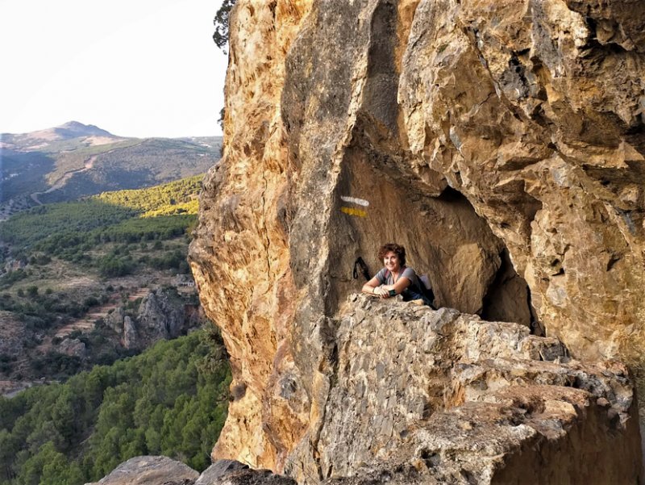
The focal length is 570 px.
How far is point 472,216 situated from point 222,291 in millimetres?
8219

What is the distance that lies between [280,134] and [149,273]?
6255 cm

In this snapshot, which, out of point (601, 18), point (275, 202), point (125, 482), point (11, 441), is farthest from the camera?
point (11, 441)

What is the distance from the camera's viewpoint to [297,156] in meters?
11.0

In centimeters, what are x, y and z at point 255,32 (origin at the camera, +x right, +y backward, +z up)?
(-161, -1390, 507)

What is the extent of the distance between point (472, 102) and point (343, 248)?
3.64 meters

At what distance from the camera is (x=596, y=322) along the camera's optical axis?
267 inches

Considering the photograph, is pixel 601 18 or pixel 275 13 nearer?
pixel 601 18

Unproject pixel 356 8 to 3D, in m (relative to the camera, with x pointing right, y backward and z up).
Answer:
(0.57, -9.48, 3.86)

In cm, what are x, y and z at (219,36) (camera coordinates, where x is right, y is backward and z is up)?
(-461, -2575, 921)

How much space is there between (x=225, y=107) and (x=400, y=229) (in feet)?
28.8

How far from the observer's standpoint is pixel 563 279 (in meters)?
7.26

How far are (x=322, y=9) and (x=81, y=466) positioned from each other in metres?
32.7

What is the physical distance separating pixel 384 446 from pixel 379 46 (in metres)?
6.19

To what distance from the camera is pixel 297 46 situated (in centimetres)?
1098

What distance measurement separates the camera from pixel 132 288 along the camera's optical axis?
224 feet

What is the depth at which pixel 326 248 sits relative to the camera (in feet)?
32.0

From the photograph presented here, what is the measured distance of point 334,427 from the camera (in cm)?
801

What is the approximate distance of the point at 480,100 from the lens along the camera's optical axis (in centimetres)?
683

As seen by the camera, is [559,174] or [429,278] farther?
[429,278]

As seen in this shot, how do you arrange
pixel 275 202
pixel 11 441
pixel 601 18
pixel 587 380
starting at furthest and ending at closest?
pixel 11 441 > pixel 275 202 > pixel 587 380 > pixel 601 18

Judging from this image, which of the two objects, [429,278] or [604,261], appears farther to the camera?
[429,278]

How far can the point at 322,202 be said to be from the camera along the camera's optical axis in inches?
389
